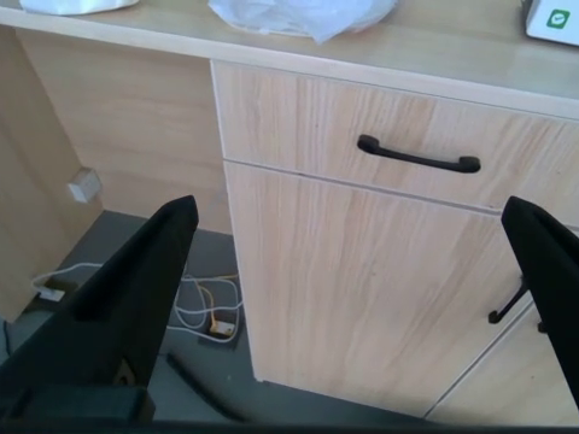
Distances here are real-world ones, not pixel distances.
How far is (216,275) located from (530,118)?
3.433 feet

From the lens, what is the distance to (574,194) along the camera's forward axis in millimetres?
374

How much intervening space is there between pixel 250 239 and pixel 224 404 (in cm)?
64.1

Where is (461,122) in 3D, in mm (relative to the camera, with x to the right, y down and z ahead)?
(159, -87, 355)

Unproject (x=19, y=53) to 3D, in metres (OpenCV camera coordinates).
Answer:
(-0.637, -0.389, 1.012)

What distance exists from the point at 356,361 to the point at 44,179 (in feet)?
3.185

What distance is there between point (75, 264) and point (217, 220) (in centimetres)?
46.1

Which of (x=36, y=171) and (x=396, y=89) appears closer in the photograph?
(x=396, y=89)

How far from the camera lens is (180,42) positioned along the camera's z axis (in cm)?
37.9

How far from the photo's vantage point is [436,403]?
0.841 m

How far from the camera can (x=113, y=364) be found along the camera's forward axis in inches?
3.13

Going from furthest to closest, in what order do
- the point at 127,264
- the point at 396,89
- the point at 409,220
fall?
the point at 409,220, the point at 396,89, the point at 127,264

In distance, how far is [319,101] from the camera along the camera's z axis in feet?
1.254

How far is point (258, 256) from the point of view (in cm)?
60.0

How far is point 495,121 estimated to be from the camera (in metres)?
0.345

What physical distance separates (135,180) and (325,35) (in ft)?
3.499

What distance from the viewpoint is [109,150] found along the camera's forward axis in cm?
120.3

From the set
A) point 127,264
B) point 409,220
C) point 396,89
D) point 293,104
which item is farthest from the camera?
point 409,220

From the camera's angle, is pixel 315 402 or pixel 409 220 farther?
pixel 315 402

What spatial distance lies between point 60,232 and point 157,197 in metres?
0.293

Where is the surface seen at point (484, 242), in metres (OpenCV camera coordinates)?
(0.233, 0.031, 0.455)

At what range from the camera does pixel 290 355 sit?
836mm

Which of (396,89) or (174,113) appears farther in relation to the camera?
(174,113)
